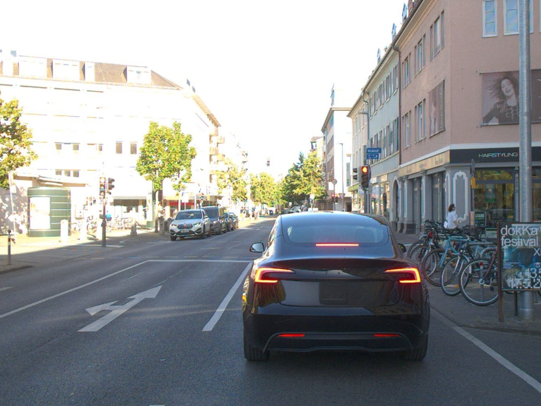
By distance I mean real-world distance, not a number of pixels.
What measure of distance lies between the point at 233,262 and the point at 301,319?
1250 centimetres

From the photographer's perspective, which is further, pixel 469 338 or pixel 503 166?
pixel 503 166

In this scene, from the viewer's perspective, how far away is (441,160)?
2845cm

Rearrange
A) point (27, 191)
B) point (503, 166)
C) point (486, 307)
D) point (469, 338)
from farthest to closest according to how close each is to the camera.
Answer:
point (27, 191) → point (503, 166) → point (486, 307) → point (469, 338)

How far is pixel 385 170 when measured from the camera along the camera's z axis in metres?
45.6

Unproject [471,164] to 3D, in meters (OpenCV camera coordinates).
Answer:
(8.44, -1.54, 26.61)

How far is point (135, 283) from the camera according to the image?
13.7m

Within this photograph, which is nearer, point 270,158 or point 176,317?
point 176,317

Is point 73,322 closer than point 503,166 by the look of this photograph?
Yes

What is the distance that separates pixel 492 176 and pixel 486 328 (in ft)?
83.0

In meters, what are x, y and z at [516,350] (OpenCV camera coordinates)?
(2.61, 1.50, 6.69)

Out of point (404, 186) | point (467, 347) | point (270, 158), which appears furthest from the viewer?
point (270, 158)

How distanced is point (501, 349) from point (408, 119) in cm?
3205

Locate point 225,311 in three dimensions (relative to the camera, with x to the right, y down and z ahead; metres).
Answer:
(-0.65, 1.52, 9.54)

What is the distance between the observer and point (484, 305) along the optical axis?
971 cm

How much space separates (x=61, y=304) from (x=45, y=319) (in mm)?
1566

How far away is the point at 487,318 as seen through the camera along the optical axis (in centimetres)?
856

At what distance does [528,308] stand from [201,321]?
436 centimetres

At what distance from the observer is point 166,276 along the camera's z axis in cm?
1482

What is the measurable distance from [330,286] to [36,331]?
14.5 ft

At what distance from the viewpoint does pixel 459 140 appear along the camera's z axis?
26857 mm

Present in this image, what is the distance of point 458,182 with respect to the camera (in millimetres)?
26743

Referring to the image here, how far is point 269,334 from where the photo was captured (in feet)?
19.4
